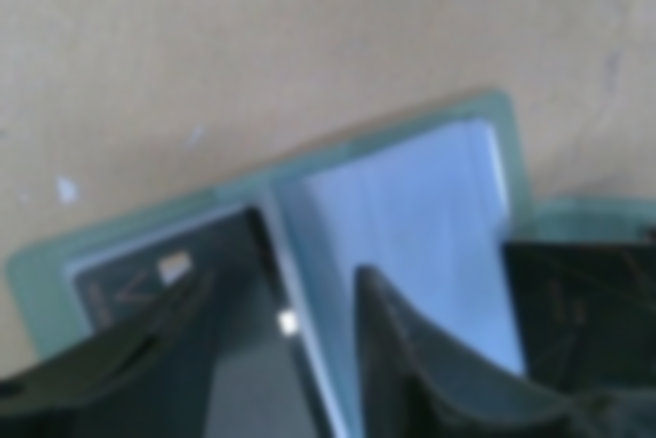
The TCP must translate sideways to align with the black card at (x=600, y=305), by 9.3 cm right.
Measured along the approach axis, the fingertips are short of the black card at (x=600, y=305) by 0.8 cm.
